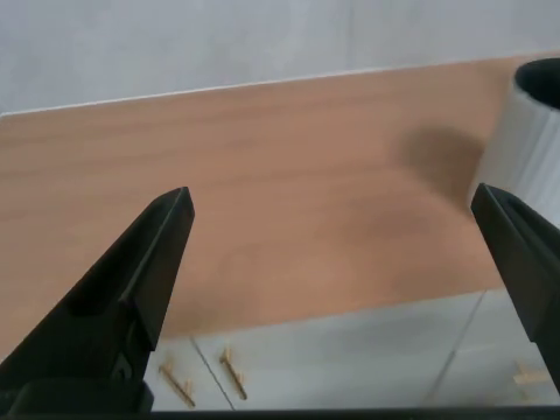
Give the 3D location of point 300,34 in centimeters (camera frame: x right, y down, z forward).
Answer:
(4.5, -38.5, 83.5)

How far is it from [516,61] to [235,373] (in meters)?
0.951

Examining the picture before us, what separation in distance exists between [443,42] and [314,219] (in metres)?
0.621

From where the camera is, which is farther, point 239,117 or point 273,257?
point 239,117

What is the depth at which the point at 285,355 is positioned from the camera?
0.575 m

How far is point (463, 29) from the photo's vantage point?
86.6 centimetres

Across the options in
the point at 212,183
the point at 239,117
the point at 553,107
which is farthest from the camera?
the point at 239,117

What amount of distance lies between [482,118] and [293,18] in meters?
0.443

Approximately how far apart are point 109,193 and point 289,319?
39.5cm

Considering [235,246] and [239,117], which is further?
[239,117]

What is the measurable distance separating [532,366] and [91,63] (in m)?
1.148

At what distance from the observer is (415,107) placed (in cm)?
77.6

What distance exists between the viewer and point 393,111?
30.42 inches

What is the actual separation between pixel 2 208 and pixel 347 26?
29.53 inches

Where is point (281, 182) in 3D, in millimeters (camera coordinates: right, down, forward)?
(4, -46, 638)

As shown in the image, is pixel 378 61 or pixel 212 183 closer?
pixel 212 183

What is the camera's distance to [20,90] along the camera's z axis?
85.8 cm

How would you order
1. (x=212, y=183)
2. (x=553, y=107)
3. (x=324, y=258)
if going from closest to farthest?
(x=553, y=107)
(x=324, y=258)
(x=212, y=183)

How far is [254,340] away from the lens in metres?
0.524

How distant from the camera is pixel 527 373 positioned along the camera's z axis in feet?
2.504

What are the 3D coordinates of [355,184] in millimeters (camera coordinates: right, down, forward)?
(124, -41, 620)

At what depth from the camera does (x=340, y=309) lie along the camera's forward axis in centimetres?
46.4

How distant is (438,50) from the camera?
895mm
